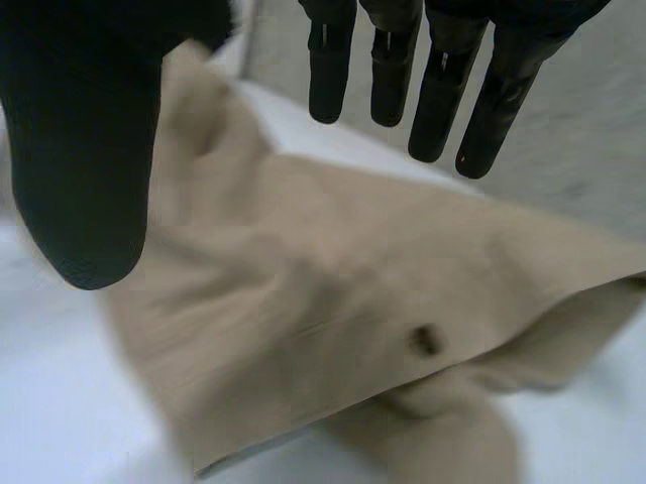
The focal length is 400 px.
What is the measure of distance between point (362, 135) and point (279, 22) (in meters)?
0.337

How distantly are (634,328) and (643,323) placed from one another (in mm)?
33

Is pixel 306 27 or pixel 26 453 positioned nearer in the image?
pixel 26 453

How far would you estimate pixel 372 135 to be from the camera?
2.713 ft

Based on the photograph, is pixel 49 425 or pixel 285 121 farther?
pixel 285 121

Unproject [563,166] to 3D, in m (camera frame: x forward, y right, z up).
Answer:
(0.644, 0.399, 0.117)

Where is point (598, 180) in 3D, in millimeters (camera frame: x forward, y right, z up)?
(622, 440, 91)

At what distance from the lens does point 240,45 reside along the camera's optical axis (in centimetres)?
94.9

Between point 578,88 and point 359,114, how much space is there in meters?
0.390

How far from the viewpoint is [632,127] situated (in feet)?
1.908

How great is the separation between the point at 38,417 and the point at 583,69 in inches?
29.86

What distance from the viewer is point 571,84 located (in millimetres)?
611

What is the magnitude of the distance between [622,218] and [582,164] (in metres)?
0.102

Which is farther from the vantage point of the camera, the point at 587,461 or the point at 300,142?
the point at 300,142

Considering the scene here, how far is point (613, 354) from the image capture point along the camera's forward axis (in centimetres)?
36.1

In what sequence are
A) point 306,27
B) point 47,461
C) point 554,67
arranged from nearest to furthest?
1. point 47,461
2. point 554,67
3. point 306,27

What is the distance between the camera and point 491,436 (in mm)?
240

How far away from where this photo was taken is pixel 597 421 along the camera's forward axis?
0.277 metres

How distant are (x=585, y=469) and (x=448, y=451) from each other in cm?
9.0

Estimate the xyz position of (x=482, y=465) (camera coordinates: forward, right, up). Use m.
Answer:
(0.222, 0.092, -0.128)

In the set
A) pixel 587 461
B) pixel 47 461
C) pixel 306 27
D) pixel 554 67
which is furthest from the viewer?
pixel 306 27

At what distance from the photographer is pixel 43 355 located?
22.7 centimetres

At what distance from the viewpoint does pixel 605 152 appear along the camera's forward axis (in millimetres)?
608
